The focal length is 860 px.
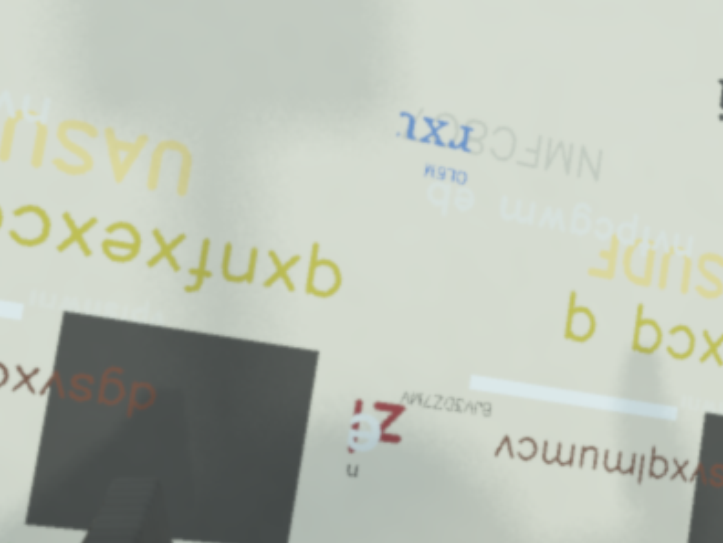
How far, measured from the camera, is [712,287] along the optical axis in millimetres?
209

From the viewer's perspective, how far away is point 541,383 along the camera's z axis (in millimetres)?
199

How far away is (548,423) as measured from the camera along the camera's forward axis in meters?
0.20

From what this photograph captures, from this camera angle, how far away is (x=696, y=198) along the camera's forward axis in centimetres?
21.0

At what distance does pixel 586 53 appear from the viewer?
8.17 inches

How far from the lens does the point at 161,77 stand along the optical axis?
0.621 ft

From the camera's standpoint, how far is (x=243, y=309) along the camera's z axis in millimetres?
188

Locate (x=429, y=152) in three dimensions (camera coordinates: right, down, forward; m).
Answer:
(0.016, -0.027, 0.198)

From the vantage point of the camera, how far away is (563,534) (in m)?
0.20

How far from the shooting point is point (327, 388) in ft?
0.62
